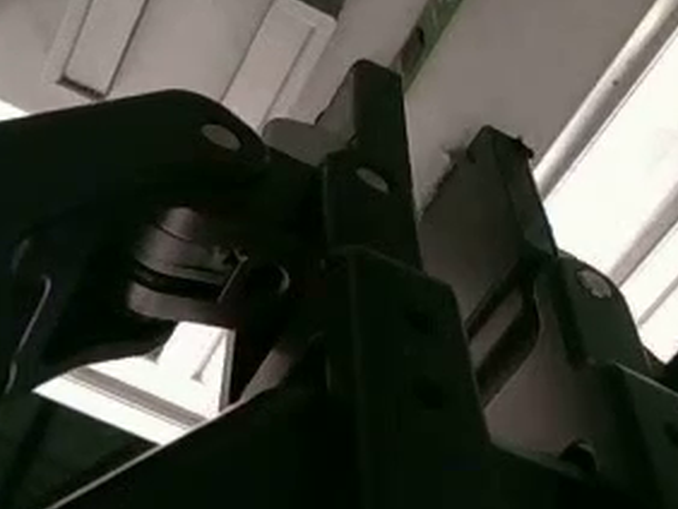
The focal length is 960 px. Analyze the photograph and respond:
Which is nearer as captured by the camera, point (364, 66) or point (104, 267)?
point (104, 267)

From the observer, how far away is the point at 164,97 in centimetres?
11.5

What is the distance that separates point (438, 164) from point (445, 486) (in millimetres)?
207

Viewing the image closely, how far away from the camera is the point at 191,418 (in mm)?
359

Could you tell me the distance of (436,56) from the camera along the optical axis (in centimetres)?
25.7

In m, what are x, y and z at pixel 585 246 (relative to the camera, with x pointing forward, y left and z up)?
(0.301, -0.078, 0.003)

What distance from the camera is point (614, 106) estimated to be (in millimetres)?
272

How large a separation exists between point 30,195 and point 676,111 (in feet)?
0.734

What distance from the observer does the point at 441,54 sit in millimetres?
257

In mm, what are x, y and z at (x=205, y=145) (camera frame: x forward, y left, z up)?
(110, 15, 13)

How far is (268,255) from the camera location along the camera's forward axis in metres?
0.111

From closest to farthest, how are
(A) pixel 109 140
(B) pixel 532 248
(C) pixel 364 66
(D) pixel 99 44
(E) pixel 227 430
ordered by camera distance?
(E) pixel 227 430 < (A) pixel 109 140 < (B) pixel 532 248 < (C) pixel 364 66 < (D) pixel 99 44

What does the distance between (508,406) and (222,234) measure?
0.139ft

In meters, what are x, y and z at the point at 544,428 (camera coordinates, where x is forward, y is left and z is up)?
(0.109, -0.023, -0.020)

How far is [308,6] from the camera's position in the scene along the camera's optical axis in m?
0.242

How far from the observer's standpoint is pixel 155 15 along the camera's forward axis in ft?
0.839

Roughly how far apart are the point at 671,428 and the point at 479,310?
39mm

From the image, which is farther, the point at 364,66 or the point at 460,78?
the point at 460,78

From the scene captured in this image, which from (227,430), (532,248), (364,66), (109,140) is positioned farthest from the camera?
(364,66)

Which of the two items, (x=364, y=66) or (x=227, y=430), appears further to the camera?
(x=364, y=66)

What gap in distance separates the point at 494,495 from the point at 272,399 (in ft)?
0.073

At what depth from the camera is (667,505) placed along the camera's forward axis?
8.3cm

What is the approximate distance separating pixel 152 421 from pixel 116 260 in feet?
0.847
